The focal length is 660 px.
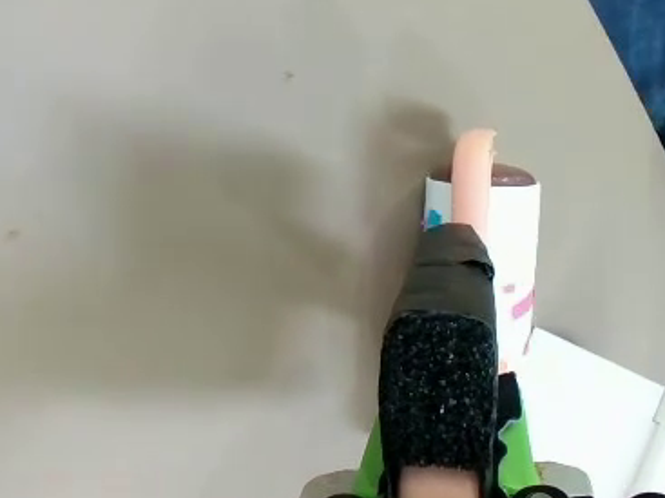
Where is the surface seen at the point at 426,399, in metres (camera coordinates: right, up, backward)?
(0.014, -0.023, -0.098)

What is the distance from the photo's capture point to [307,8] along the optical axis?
20.1 cm

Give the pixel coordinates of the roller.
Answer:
(491,230)

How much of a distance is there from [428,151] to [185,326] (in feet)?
0.384

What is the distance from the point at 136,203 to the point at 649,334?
423 mm

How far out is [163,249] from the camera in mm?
188

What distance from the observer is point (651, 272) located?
438mm

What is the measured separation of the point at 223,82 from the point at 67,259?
68mm

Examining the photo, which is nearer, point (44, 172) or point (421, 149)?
point (44, 172)

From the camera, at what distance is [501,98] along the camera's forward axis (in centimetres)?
27.6

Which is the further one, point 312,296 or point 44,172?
point 312,296

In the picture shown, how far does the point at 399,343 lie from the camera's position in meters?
0.099

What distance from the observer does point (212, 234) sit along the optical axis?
198 mm

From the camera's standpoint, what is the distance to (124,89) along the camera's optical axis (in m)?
0.169

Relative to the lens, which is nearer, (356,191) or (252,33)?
(252,33)

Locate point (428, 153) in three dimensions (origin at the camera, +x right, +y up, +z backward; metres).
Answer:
(0.037, 0.038, -0.254)

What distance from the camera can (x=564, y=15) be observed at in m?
0.297

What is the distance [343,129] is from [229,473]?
0.127 meters
